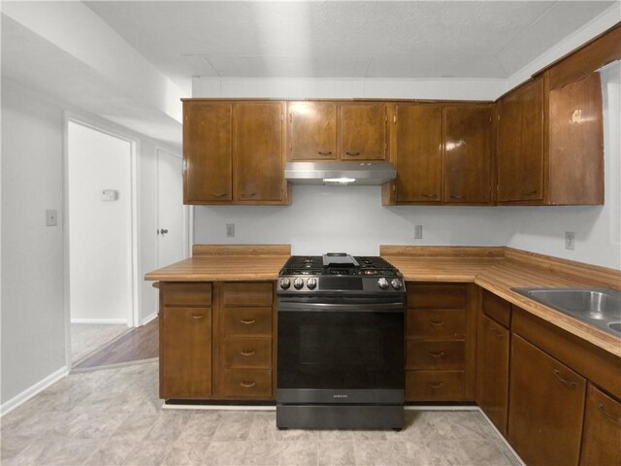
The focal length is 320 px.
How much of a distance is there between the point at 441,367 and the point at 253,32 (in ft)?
8.60

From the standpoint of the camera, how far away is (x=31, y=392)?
2375mm

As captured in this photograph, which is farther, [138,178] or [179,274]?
[138,178]

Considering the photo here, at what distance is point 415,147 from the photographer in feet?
8.41

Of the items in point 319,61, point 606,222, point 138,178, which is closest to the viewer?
point 606,222

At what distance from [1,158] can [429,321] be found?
3.09m

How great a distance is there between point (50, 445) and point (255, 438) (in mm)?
1195

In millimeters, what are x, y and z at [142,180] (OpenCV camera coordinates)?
(-1943, -610, 3738)

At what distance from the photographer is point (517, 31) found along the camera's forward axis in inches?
84.9

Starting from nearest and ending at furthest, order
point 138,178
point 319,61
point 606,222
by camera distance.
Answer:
point 606,222 < point 319,61 < point 138,178

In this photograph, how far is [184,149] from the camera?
8.46 ft

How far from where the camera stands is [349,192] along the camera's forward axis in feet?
9.45

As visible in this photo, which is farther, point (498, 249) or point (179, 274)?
point (498, 249)

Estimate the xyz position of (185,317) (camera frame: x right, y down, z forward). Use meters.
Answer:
(-0.85, 0.58, 2.20)

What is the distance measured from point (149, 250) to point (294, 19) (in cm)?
307

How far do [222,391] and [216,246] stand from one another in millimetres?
1196

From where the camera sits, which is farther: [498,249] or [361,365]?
[498,249]

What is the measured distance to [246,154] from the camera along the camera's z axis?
2.57 m

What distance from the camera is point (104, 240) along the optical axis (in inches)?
148

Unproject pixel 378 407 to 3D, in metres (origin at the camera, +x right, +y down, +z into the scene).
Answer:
(0.44, 1.11, 2.06)

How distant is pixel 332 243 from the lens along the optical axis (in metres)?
2.90

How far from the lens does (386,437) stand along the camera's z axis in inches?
79.0

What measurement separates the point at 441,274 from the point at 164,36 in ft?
8.30
